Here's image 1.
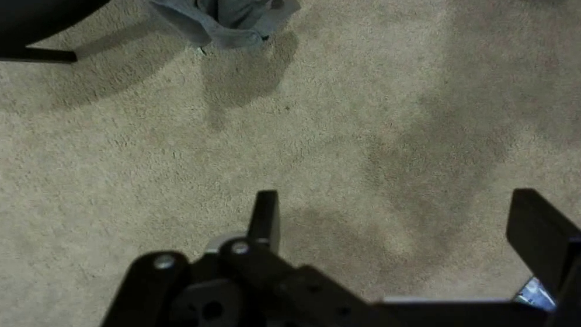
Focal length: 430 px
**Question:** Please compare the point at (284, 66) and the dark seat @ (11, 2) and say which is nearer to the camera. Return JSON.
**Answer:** {"value": "dark seat @ (11, 2)"}

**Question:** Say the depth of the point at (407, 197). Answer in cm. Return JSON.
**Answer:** {"value_cm": 112.8}

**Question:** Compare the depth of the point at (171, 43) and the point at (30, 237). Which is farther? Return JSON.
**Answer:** {"value": "point at (30, 237)"}

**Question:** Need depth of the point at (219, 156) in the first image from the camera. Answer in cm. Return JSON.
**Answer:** {"value_cm": 114.4}

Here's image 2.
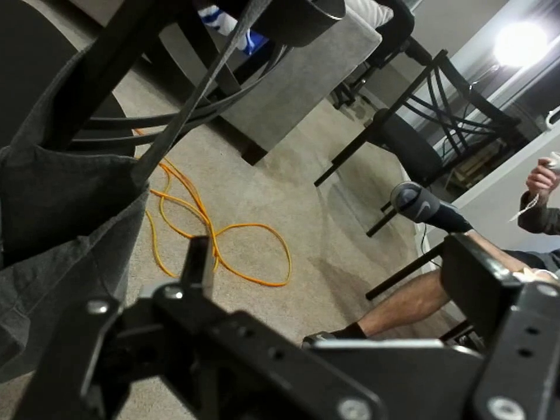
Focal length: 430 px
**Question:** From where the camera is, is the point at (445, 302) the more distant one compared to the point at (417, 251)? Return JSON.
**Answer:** {"value": false}

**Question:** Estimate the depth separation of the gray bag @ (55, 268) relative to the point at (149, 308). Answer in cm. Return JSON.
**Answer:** {"value_cm": 33.6}

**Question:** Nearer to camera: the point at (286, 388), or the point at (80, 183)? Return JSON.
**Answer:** {"value": "point at (286, 388)"}

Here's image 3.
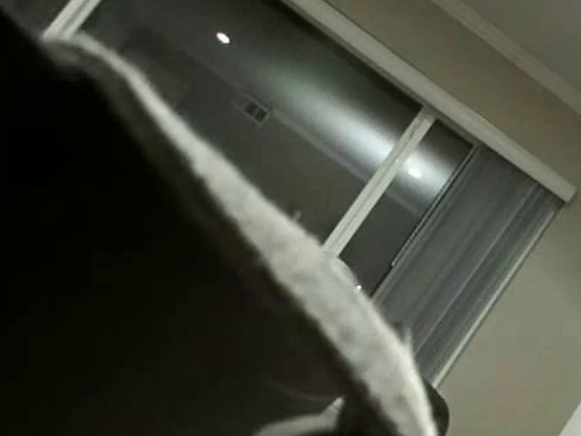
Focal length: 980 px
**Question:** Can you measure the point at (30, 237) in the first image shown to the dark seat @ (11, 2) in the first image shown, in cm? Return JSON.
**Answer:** {"value_cm": 89.8}

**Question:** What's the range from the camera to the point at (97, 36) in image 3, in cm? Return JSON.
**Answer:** {"value_cm": 472.2}

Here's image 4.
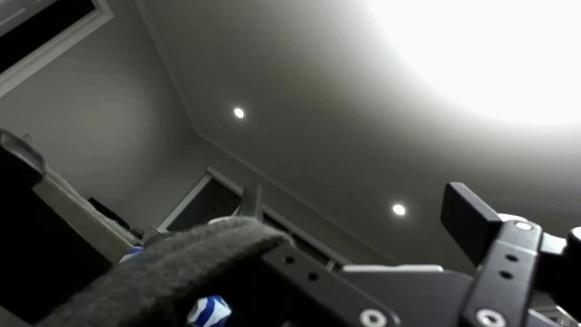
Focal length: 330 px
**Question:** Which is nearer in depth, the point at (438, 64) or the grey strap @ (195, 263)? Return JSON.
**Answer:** {"value": "grey strap @ (195, 263)"}

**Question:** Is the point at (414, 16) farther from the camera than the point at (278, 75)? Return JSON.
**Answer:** {"value": false}

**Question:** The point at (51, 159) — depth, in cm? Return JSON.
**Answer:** {"value_cm": 331.7}

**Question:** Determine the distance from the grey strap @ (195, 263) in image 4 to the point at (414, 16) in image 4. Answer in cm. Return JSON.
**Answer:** {"value_cm": 210.5}

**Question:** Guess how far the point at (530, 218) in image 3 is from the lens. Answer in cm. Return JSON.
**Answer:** {"value_cm": 456.2}

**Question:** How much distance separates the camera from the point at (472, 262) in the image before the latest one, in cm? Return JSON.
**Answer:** {"value_cm": 453.2}

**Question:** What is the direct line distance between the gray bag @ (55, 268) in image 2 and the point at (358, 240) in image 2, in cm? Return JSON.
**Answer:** {"value_cm": 189.0}

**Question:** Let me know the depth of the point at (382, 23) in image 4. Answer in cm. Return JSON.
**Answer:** {"value_cm": 203.2}

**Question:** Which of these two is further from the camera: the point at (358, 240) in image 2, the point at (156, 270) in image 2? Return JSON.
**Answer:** {"value": "point at (358, 240) in image 2"}

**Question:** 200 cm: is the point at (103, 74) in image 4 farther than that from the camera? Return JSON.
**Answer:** {"value": true}

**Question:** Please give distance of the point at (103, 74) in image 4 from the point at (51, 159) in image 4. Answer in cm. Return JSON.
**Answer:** {"value_cm": 99.6}

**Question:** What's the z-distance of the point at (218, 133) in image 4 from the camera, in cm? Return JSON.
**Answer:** {"value_cm": 478.4}

